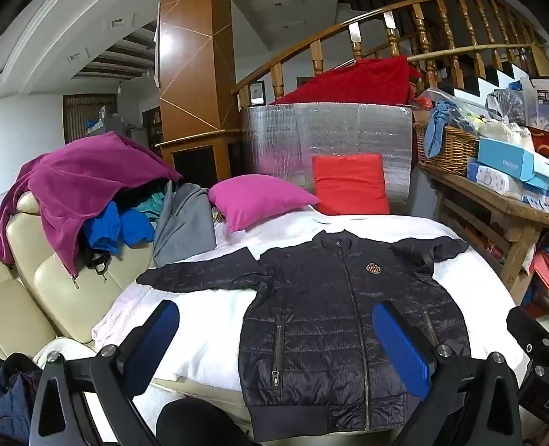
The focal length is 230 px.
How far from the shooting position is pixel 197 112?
3.653 ft

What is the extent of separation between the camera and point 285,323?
46.9 centimetres

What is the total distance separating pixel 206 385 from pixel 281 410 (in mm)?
169

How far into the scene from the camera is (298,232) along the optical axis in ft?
3.06

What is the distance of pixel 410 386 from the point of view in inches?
2.37

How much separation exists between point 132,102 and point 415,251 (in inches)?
224.51

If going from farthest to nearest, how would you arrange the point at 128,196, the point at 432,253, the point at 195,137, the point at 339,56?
the point at 339,56 > the point at 195,137 > the point at 128,196 > the point at 432,253

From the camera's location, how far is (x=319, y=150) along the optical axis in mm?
1296

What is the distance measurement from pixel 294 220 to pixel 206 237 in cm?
37.0

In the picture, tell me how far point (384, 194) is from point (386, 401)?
106.9 cm

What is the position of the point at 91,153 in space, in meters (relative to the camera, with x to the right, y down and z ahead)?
(-0.638, -0.255, 0.582)

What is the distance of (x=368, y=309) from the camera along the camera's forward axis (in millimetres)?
473

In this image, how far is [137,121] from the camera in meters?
4.17

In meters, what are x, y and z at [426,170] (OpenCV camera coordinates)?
(0.872, -0.315, 1.077)

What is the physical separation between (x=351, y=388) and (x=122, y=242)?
78.7cm

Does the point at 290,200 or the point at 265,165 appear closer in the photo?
the point at 290,200

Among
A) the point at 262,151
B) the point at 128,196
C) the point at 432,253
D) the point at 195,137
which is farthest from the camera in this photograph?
the point at 262,151

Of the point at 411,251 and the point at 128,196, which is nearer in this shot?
the point at 411,251

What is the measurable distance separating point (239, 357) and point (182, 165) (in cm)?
114.5

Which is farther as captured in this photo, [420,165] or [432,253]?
[420,165]

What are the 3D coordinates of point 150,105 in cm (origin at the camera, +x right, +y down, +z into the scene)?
(-275.4, -265.8, 406.1)

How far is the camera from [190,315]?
0.53 metres

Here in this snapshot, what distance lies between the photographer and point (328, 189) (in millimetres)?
1195
